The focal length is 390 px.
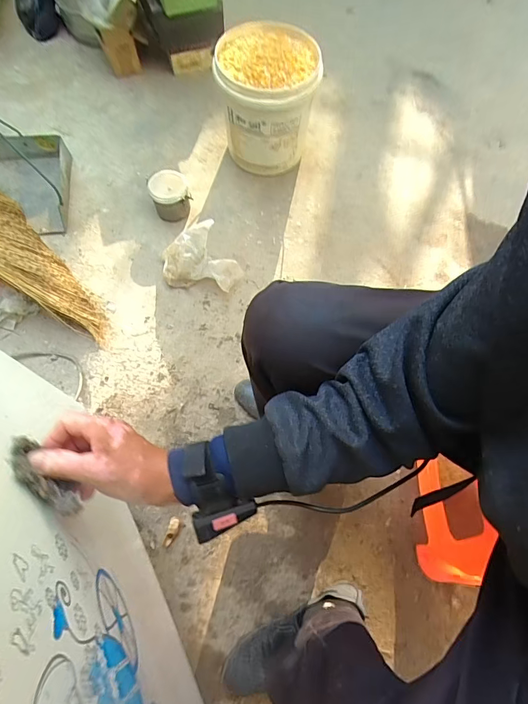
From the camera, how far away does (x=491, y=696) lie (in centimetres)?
30.8

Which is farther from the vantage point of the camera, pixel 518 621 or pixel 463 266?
pixel 463 266

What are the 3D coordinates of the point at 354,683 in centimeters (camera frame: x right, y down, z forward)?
(9.2, 33.6, 39.5)

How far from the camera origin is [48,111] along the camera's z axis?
4.014 feet

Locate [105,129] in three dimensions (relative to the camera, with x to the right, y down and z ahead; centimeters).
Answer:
(-50.1, -70.4, 123.3)

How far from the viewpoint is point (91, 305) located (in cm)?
93.7

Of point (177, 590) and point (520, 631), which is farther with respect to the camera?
point (177, 590)

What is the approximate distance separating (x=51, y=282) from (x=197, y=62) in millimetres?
974

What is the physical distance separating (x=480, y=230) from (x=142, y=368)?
3.349 ft

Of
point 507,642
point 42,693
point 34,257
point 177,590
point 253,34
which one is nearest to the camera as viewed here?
point 42,693

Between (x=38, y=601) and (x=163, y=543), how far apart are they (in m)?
0.530

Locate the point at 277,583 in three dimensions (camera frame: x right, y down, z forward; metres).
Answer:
(0.027, 0.463, 0.781)

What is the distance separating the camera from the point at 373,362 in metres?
0.353

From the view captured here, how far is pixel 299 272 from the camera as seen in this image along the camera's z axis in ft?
3.352

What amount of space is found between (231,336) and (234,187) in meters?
0.481

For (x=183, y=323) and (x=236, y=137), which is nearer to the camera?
(x=183, y=323)

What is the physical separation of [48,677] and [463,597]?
779 millimetres

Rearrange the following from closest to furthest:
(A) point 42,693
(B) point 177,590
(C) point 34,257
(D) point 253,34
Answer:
(A) point 42,693 → (B) point 177,590 → (C) point 34,257 → (D) point 253,34

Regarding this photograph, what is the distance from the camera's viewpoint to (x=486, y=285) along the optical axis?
27.1 cm

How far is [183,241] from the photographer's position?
953 mm

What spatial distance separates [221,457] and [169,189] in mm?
856

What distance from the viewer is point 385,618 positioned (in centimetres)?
75.1

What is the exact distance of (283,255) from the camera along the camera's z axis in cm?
106.9
